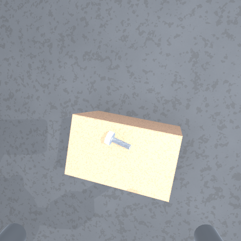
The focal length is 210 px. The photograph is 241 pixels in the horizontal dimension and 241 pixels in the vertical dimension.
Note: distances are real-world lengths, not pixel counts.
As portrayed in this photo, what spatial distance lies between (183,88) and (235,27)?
0.269 ft

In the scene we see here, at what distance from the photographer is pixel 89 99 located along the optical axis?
0.890ft

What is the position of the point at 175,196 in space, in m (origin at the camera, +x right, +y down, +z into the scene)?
(0.068, 0.093, 0.255)

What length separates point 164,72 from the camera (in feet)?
0.806

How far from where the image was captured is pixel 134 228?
0.272 meters

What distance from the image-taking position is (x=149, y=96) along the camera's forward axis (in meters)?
0.253

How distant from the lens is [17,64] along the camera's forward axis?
29.2 centimetres

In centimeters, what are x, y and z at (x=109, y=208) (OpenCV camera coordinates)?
(-1.5, 11.7, 27.8)

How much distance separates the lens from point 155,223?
265mm

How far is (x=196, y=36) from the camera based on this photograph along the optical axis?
0.767 feet

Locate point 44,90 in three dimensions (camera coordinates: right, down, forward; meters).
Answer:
(-0.102, -0.040, 0.286)

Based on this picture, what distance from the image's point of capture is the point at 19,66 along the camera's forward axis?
292mm

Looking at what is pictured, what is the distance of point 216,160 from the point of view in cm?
24.0

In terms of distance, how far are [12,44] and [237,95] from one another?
0.293 m

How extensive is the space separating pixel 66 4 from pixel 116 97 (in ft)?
0.434

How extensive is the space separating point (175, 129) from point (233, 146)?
0.079 metres
